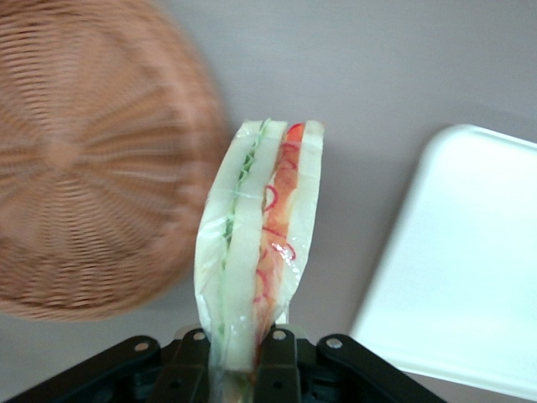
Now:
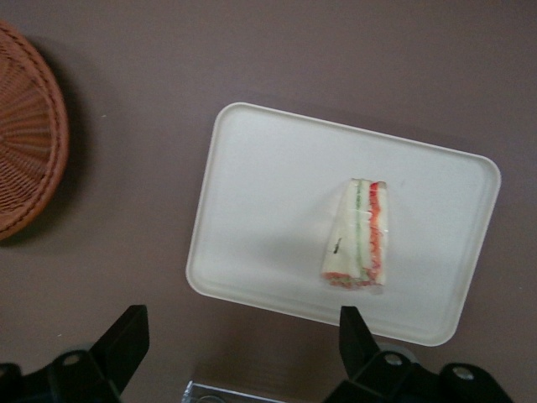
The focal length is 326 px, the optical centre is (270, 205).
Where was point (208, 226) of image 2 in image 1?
[383, 282]
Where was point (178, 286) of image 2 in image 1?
hidden
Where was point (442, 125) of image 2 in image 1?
out of view
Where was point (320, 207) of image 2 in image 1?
out of view
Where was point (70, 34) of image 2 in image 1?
out of view
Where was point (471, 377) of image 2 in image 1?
on the gripper
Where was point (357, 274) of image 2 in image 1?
out of view
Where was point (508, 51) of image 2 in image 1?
out of view
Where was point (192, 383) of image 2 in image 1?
out of view
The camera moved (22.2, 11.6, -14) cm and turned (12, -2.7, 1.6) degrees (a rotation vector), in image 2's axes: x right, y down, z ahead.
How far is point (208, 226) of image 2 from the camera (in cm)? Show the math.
Match in image 1: (383, 282)
Lens distortion: small
With the camera's turn undone = (383, 282) rotated by (-12, 2.7, -1.6) degrees = (413, 357)
Parallax in x = 413 - 208 = 205 px
Pixels from centre = 413 - 270 = 143 px
Depth = (focal length * move right - pixels from centre * move ahead) / parallax = (326 * 22.2 - 143 * (-14)) / 205 = (7237.2 - (-2002)) / 205 = 9239.2 / 205 = 45.1 cm
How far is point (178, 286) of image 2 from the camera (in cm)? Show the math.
Match in image 1: hidden, so can't triangulate
Depth: about 46.1 cm
